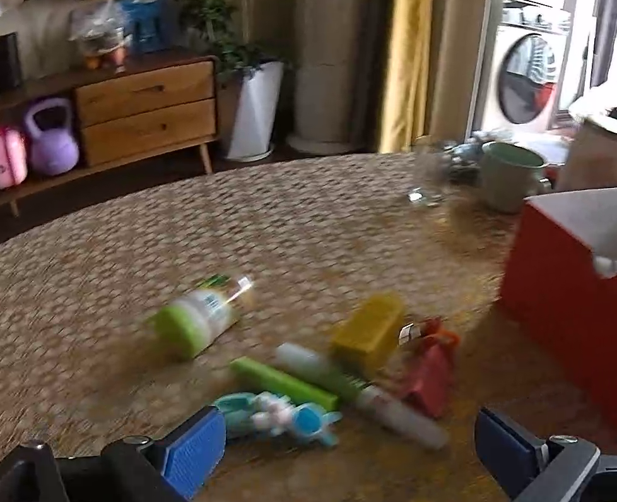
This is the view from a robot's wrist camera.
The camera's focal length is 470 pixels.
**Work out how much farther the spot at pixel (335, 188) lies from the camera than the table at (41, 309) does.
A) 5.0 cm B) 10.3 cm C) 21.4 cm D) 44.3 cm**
C) 21.4 cm

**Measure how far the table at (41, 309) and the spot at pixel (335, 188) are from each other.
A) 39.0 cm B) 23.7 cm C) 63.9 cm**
A) 39.0 cm

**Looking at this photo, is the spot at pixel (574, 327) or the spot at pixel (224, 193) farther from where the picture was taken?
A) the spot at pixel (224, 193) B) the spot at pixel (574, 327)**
A) the spot at pixel (224, 193)

